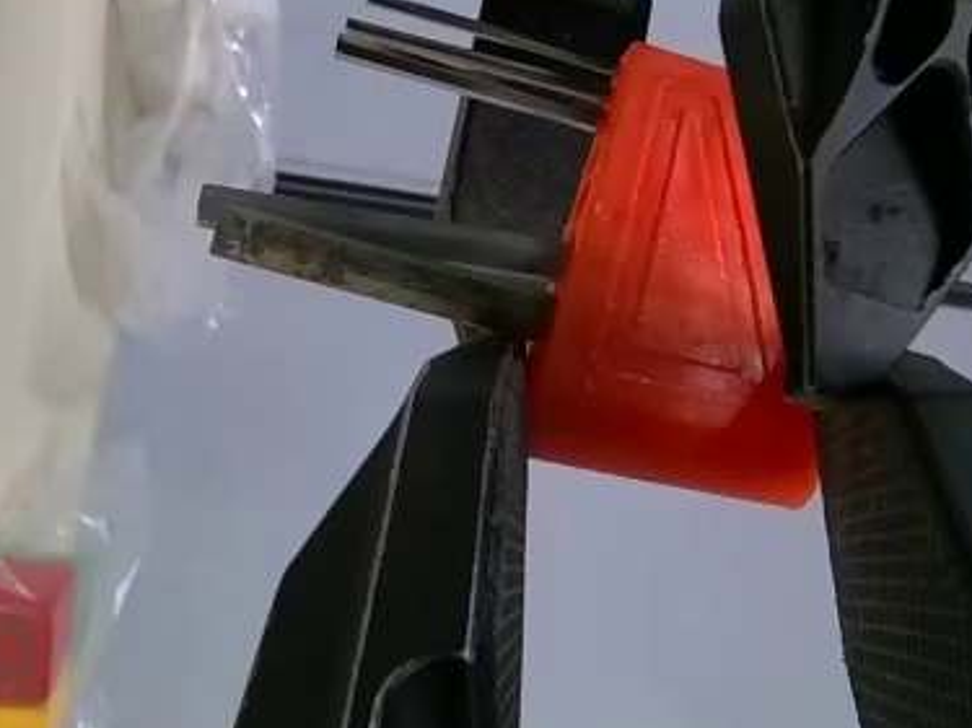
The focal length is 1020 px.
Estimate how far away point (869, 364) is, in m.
0.09
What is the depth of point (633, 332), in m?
0.09
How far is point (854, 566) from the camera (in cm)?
8.0
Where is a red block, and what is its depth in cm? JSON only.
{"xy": [9, 607], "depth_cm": 35.5}
